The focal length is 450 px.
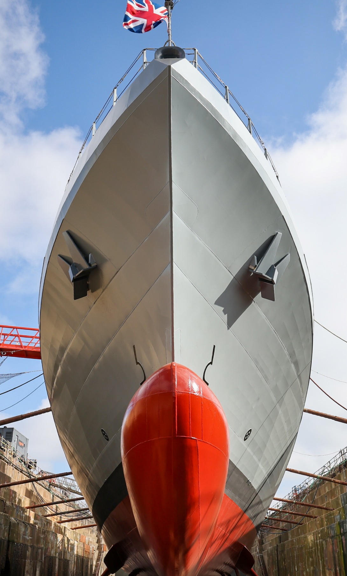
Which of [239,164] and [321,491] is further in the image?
[321,491]

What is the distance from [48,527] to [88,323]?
12.0 m

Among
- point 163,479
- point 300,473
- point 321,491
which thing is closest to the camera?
point 163,479

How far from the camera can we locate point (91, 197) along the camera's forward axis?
4957 millimetres

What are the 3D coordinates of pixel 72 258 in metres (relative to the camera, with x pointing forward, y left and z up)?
(5.19, 1.17, 0.34)

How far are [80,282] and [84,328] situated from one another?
668mm

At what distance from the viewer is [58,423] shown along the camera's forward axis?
7059 mm

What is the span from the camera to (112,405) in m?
5.22

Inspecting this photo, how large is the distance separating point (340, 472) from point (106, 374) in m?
13.9

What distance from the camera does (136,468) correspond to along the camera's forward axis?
3783 mm

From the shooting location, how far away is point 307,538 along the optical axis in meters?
15.4

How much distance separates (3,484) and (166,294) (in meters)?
9.67

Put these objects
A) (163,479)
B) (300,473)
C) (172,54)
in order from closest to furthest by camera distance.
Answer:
(163,479) < (172,54) < (300,473)

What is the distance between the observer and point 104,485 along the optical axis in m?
5.91

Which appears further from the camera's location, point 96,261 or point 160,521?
point 96,261

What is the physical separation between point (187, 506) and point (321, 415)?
24.9ft

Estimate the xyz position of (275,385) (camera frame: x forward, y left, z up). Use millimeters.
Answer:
(5713, -1316, -1255)

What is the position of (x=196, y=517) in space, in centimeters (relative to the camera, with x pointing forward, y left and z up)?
(369, -19, -192)

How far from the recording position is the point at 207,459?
3.73 m

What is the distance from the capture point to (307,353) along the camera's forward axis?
6511mm

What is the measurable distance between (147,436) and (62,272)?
2565 millimetres

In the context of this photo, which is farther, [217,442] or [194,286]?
[194,286]

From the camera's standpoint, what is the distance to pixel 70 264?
521 cm
